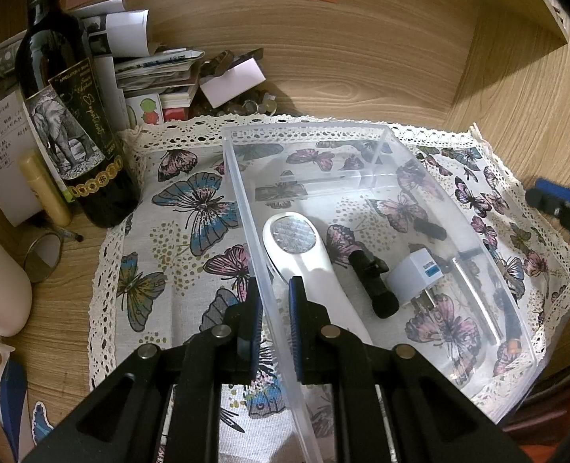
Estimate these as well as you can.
<question>The small black cylinder at (374, 284) from the butterfly-print cloth at (182, 213), distance? Answer in m. Round it. Leave out the unit.</question>
<answer>0.18</answer>
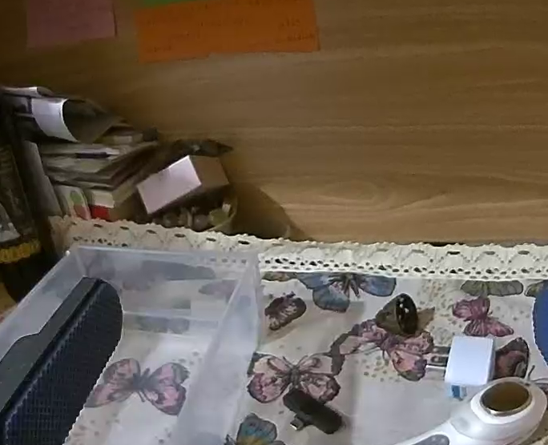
<question>The small black clip at (312, 411) from the white plug adapter at (469, 359), distance? Answer in m. Round it. Leave out the unit.</question>
<answer>0.11</answer>
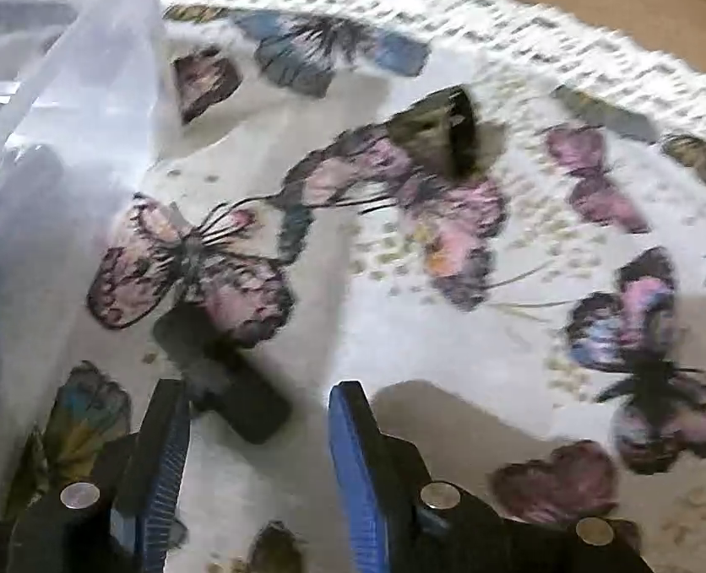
<question>Pixel (67, 39) from the dark binder clip at (442, 131), distance? Answer in m. Round it. Leave out the unit.</question>
<answer>0.11</answer>
